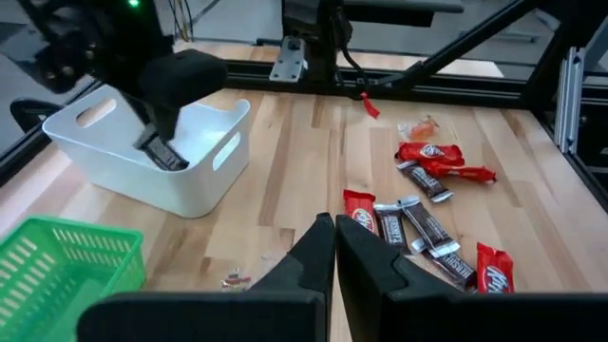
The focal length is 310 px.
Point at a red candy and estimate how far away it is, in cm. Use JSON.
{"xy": [495, 262], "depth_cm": 29.2}
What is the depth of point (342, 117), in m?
0.487
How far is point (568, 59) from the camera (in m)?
0.446
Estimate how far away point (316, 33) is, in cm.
45.4
